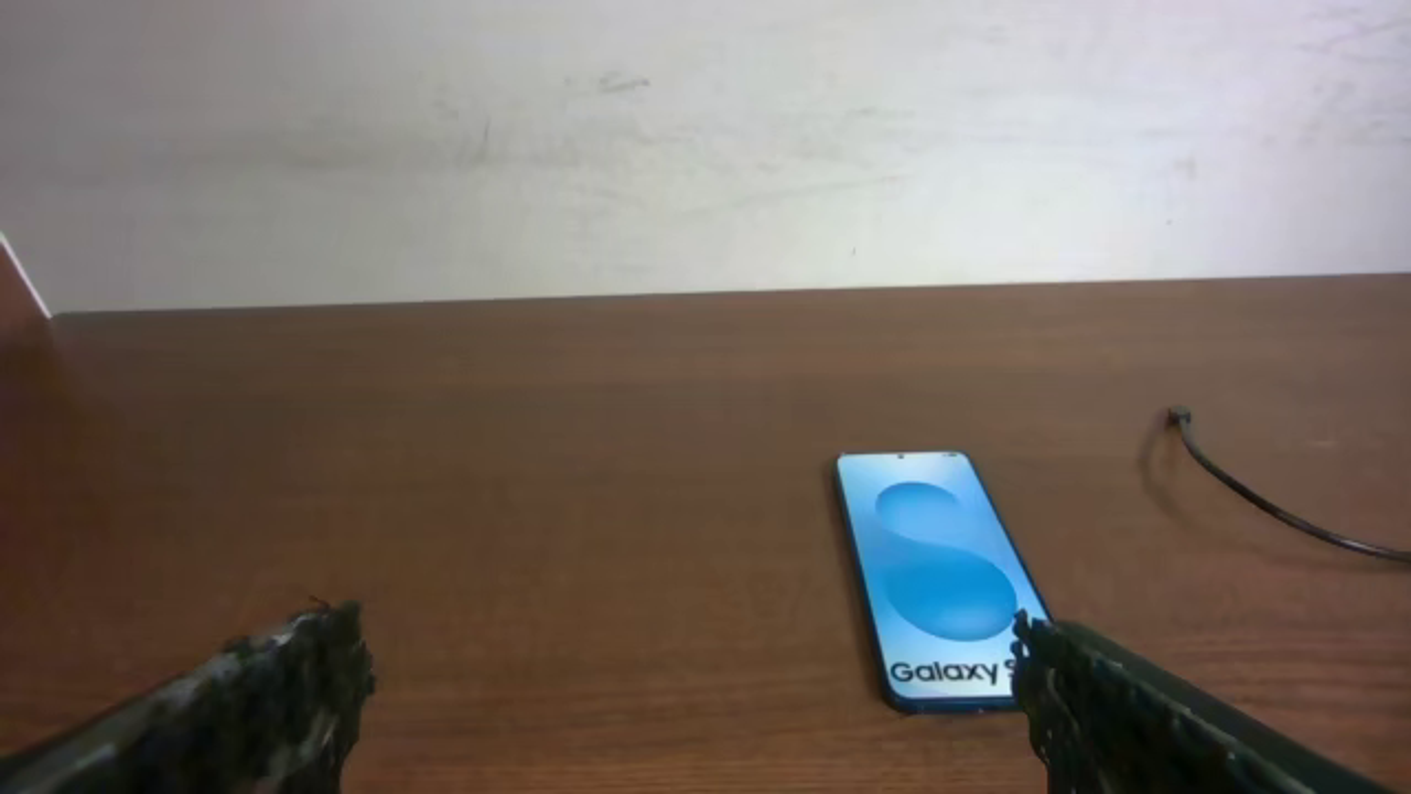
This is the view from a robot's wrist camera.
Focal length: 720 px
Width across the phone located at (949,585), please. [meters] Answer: 0.076 meters
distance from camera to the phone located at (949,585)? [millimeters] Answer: 318 millimeters
